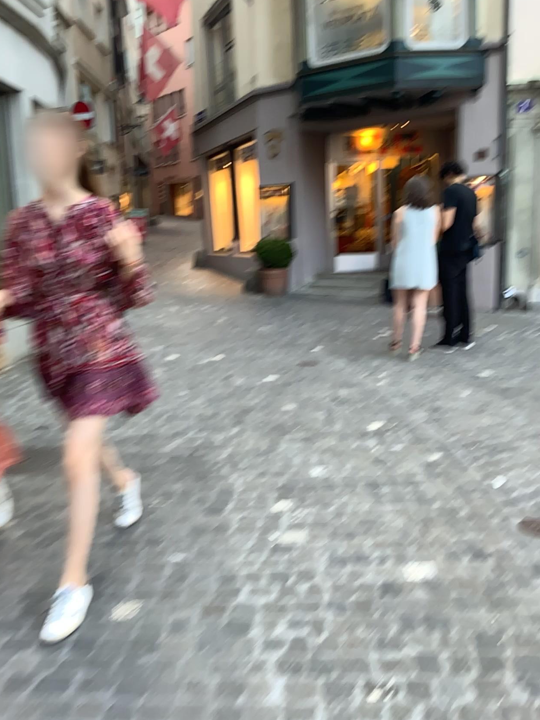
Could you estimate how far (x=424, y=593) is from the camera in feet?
7.99

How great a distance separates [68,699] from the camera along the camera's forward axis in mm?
1965

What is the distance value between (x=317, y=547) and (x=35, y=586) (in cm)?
107

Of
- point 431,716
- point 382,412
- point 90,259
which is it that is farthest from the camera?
point 382,412

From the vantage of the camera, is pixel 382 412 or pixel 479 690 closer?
pixel 479 690

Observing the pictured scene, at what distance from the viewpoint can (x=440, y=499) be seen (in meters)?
3.22

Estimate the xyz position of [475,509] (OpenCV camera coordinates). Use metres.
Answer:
(0.92, 0.66, 3.09)

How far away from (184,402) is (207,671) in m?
2.93

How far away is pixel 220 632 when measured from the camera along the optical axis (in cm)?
226

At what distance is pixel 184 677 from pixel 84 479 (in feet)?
3.11

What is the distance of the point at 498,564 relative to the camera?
260 centimetres

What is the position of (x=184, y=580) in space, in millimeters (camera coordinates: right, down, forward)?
(-314, 813, 2588)

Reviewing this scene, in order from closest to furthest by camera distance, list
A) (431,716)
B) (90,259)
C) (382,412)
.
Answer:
(431,716), (90,259), (382,412)

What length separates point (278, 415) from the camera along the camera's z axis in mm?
4611

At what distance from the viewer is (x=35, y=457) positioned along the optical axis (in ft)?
12.4

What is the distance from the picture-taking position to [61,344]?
2.61m

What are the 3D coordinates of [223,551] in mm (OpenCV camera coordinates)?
(-185, 766, 2803)

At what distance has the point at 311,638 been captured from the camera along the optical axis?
2211 mm

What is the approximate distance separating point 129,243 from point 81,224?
192 mm

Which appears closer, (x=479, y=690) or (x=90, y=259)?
(x=479, y=690)

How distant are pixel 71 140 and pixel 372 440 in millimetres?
2442

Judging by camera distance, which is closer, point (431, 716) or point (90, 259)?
point (431, 716)

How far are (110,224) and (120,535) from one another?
1319 mm
